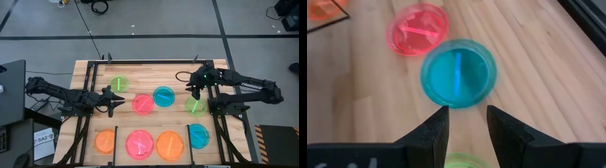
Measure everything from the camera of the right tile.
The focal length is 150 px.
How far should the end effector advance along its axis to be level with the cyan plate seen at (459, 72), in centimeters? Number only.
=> 22.1
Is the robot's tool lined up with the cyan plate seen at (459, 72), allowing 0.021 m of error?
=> No.
